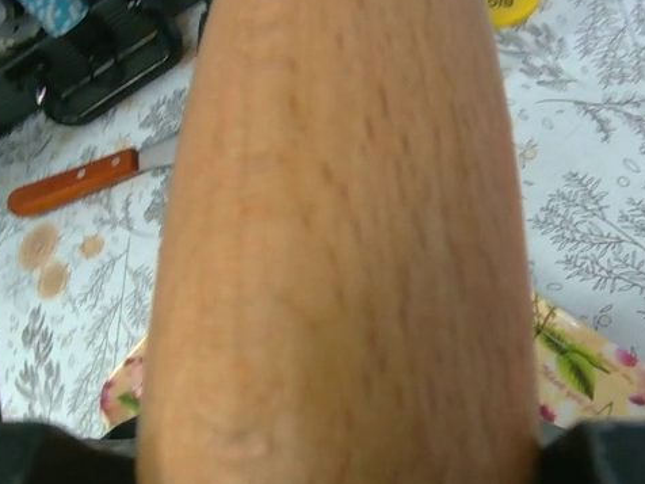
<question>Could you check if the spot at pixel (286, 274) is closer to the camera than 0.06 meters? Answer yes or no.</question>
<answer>Yes.</answer>
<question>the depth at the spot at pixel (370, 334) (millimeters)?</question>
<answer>Looks like 46 millimeters.</answer>
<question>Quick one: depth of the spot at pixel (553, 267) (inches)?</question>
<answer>The spot at pixel (553, 267) sits about 12.3 inches away.</answer>
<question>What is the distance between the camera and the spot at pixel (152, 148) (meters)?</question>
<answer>Looks like 0.467 meters.</answer>
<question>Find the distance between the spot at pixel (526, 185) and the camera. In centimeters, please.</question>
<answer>Roughly 34.1 centimeters.</answer>
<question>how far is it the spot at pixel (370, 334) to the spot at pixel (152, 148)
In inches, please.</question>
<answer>It comes to 17.7 inches.</answer>
